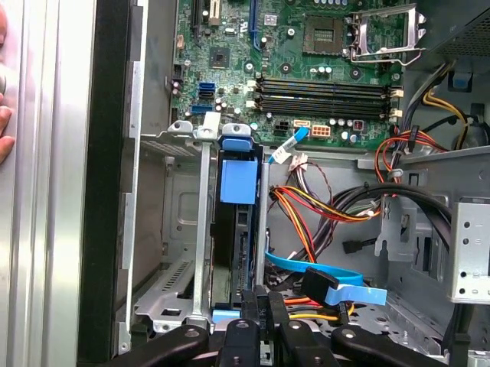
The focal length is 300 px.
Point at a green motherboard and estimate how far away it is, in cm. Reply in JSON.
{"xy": [266, 63], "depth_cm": 32.3}
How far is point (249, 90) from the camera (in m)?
0.322
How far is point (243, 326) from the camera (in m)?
0.111
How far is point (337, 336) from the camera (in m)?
0.103
